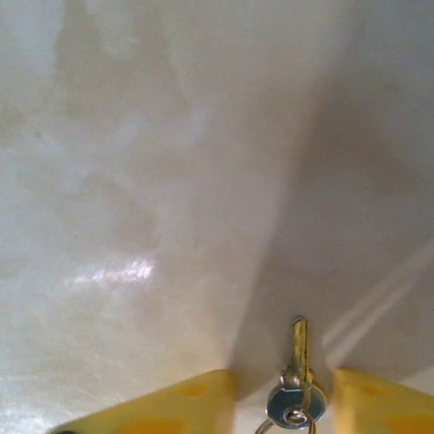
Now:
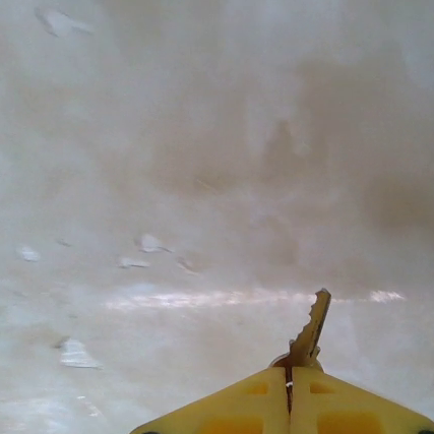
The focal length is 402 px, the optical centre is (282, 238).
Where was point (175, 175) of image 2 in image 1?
out of view
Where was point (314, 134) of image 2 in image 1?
[137, 11]
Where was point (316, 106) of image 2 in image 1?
out of view
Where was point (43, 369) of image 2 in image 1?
out of view
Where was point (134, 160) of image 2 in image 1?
out of view
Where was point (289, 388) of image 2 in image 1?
on the gripper
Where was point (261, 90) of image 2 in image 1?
out of view
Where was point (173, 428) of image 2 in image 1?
on the gripper
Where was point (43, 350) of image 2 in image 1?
out of view
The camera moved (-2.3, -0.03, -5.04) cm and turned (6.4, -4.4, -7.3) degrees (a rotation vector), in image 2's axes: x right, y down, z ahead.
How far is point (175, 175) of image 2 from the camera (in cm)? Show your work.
Same point in image 1: out of view, so can't triangulate
Depth ≈ 12.7 cm
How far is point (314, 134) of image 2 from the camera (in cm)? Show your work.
Same point in image 1: (137, 11)
Lens distortion: small
With the camera's turn undone = (137, 11) rotated by (-6.4, 4.4, 7.3) degrees = (203, 58)
Parallax in x = 203 - 314 = -111 px
Pixels from centre = 203 - 282 = -79 px
Depth = (focal length · move right - pixels from centre · move ahead) / parallax = (402 · (-2.3) - (-79) · (-5.04)) / (-111) = (-924.6 - 398.16) / (-111) = -1322.76 / (-111) = 11.9 cm
